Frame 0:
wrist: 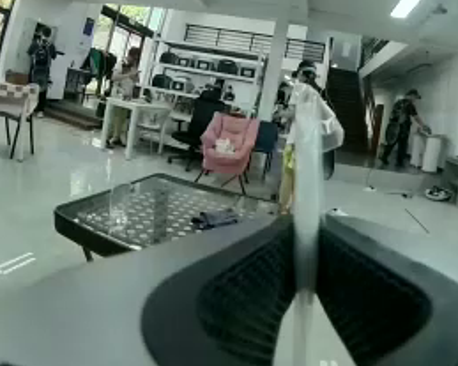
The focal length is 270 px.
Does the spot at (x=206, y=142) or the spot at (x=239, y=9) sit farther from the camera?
spot at (x=239, y=9)
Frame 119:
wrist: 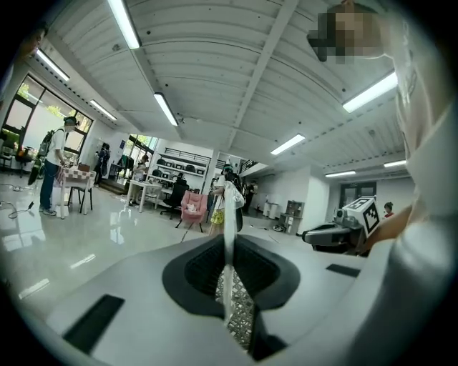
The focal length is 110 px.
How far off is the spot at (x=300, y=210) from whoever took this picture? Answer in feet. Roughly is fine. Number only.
12
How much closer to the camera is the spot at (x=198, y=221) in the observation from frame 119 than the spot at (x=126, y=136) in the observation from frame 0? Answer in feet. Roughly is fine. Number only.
7
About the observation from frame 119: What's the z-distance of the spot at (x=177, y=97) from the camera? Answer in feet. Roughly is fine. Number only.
7
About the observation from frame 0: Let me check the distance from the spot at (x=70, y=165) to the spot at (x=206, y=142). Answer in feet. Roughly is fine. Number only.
5
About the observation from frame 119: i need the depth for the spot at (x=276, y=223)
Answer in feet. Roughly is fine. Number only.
14
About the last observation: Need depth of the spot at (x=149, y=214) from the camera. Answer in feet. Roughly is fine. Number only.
8
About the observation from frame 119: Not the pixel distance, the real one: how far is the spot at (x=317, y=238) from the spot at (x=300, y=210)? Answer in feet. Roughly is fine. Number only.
15
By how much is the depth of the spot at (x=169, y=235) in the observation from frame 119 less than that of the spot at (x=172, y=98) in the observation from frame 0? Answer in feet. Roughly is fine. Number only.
10
